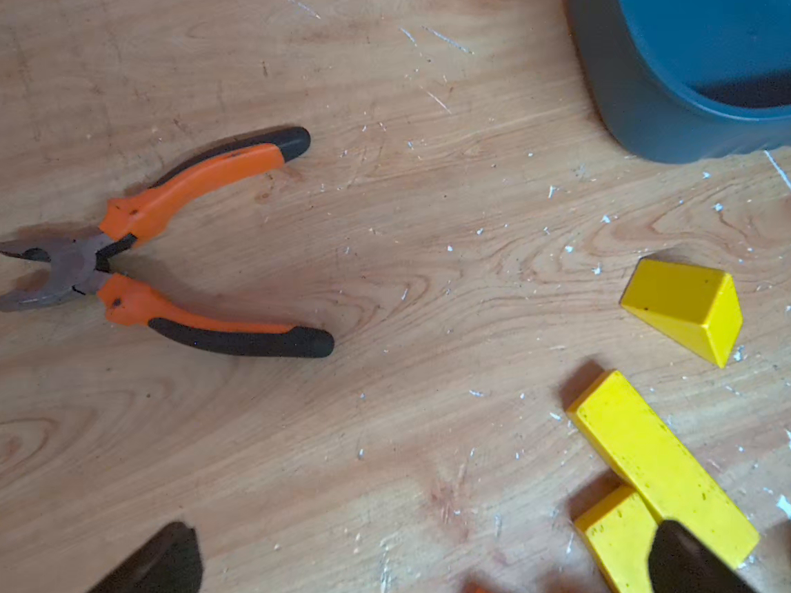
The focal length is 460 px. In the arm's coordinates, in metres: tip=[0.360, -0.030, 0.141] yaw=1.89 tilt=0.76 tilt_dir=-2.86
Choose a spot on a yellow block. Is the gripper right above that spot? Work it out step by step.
Yellow block: pixel (683, 299)
Spot straight below the gripper: (412, 480)
Error right in the picture ≈ 0.129 m
Error up in the picture ≈ 0.077 m
Picture right, in the arm's axes = (cos(yaw), sin(yaw)) = (cos(1.89), sin(1.89)) = (-0.314, 0.949)
Picture up, in the arm's axes = (-sin(yaw), cos(yaw)) = (-0.949, -0.314)
Move = error right × picture right + error up × picture up = 0.129 × (-0.314, 0.949) + 0.077 × (-0.949, -0.314) = (-0.114, 0.098) m
Target = tip + move = (0.360, -0.030) + (-0.114, 0.098) = (0.246, 0.068) m
Length of the move = √((-0.114)² + 0.098²) = 0.150 m
Lined up (within 0.02 m)? 0.150 ≥ 0.02, so no
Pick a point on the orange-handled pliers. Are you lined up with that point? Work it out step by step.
Orange-handled pliers: pixel (136, 218)
Spot straight below the gripper: (412, 480)
Error right in the picture ≈ -0.132 m
Error up in the picture ≈ 0.111 m
Picture right, in the arm's axes = (cos(yaw), sin(yaw)) = (cos(1.89), sin(1.89)) = (-0.314, 0.949)
Picture up, in the arm's axes = (-sin(yaw), cos(yaw)) = (-0.949, -0.314)
Move = error right × picture right + error up × picture up = -0.132 × (-0.314, 0.949) + 0.111 × (-0.949, -0.314) = (-0.064, -0.160) m
Target = tip + move = (0.360, -0.030) + (-0.064, -0.160) = (0.296, -0.190) m
Length of the move = √((-0.064)² + (-0.160)²) = 0.172 m
Lined up (within 0.02 m)? 0.172 ≥ 0.02, so no
